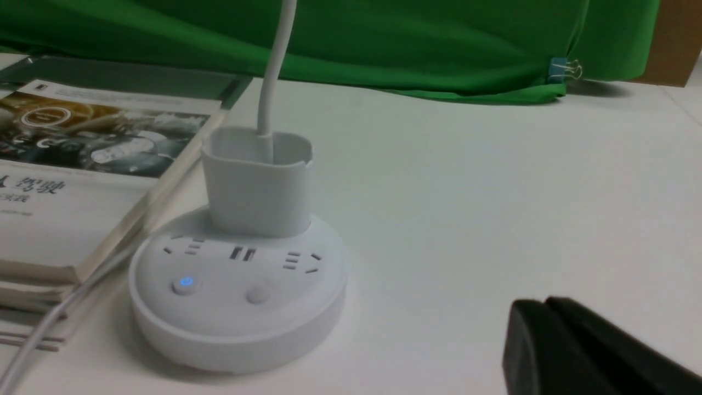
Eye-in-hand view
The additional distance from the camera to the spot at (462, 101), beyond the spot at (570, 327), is five hundred forty-nine millimetres.
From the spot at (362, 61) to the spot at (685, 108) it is four hundred forty-four millimetres.
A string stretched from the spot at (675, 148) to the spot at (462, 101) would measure two hundred forty-nine millimetres.
